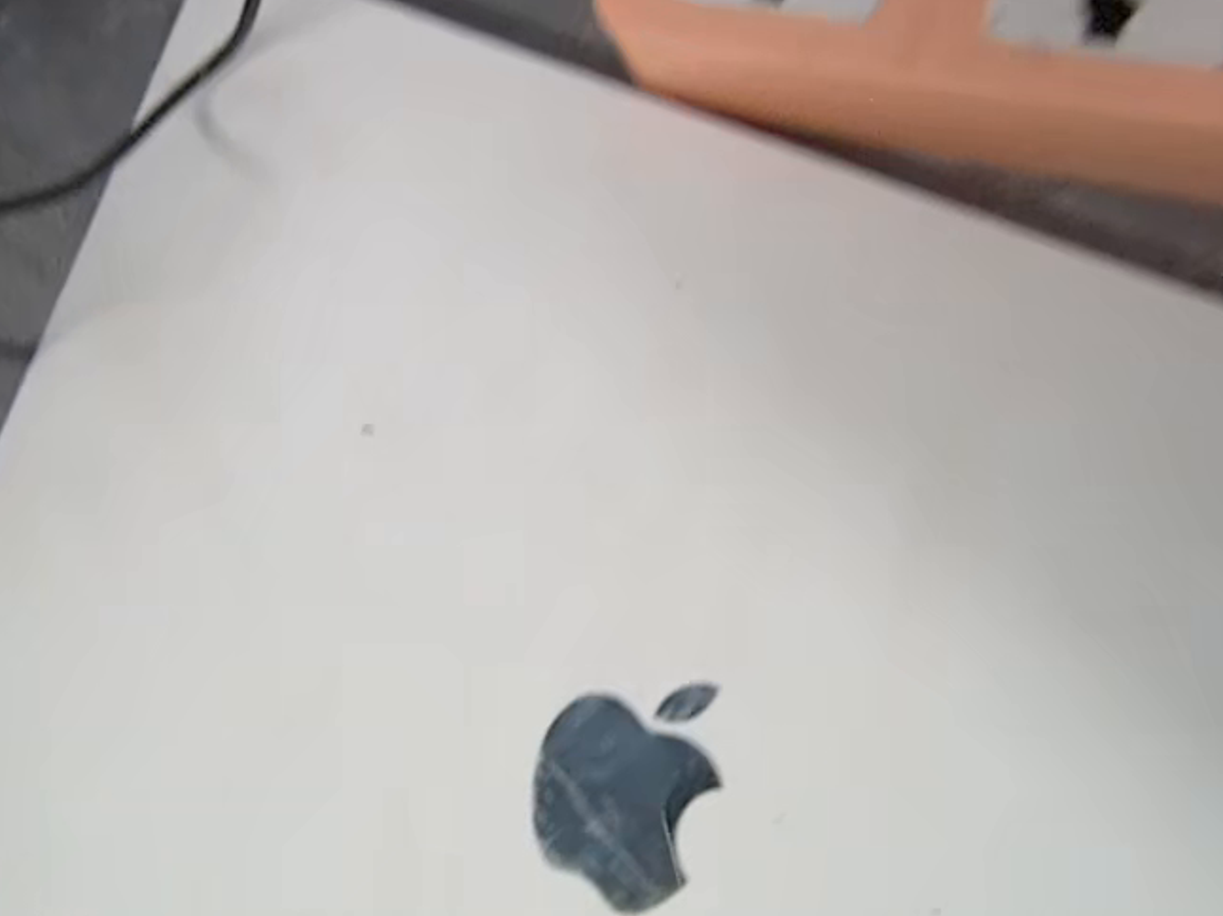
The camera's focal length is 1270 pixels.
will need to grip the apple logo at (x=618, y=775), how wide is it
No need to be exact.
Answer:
1 inch.
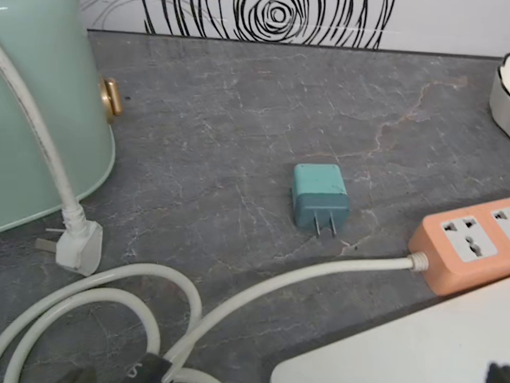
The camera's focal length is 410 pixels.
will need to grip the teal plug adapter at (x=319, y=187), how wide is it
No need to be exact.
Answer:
2 inches.
